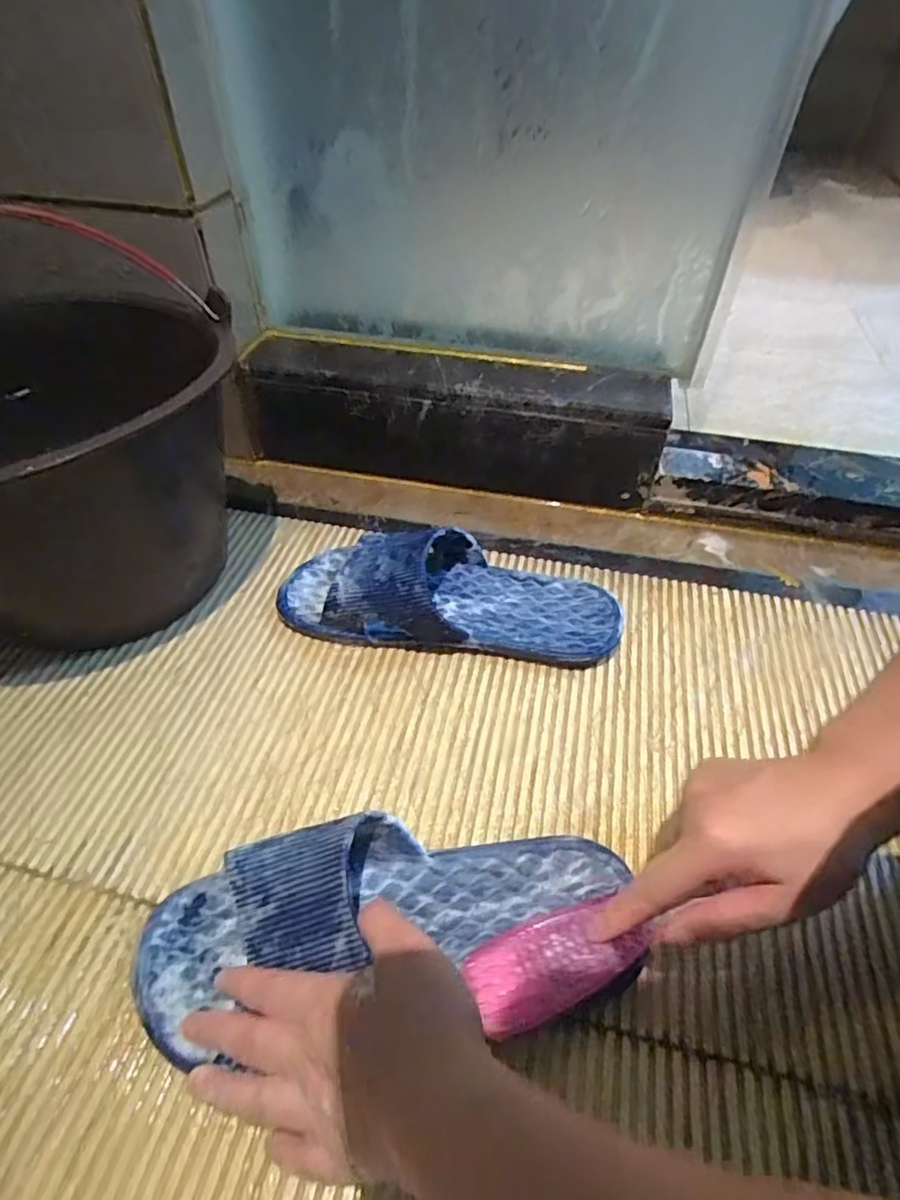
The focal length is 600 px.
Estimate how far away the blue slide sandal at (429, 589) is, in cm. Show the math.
Edge pixels: (283, 582), (624, 618)
Real size across the line of sight ≈ 28.2 cm
Size in pixels = √((624 − 283)² + (618 − 582)²) = 343 px
Depth = focal length × real size / size in pixels = 600 × 28.2 / 343 = 49.3 cm
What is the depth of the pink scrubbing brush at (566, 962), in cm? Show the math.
Edge pixels: (478, 1013), (646, 930)
Real size across the line of sight ≈ 9.7 cm
Size in pixels = √((646 − 478)² + (1013 − 930)²) = 187 px
Depth = focal length × real size / size in pixels = 600 × 9.7 / 187 = 31.1 cm
